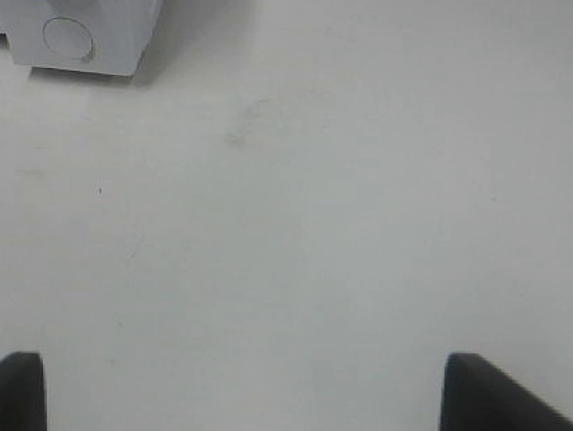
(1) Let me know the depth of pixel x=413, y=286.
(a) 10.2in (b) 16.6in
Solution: (b) 16.6in
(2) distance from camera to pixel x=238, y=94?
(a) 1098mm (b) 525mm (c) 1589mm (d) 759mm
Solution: (b) 525mm
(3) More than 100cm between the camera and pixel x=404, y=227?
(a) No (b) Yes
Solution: (a) No
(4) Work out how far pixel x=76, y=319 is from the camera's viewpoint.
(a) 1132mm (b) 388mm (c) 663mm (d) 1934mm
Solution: (b) 388mm
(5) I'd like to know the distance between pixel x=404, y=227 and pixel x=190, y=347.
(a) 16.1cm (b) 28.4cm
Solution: (a) 16.1cm
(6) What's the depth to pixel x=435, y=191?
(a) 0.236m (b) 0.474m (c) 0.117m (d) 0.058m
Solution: (b) 0.474m
